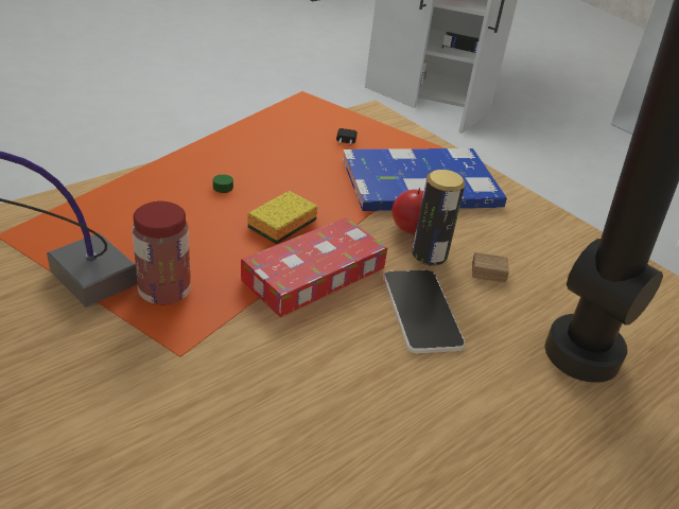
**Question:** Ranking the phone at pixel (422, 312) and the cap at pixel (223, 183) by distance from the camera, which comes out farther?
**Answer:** the cap

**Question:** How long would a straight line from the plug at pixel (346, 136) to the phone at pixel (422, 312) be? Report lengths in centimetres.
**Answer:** roughly 46.9 centimetres

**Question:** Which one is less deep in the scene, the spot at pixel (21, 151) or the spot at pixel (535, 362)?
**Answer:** the spot at pixel (535, 362)

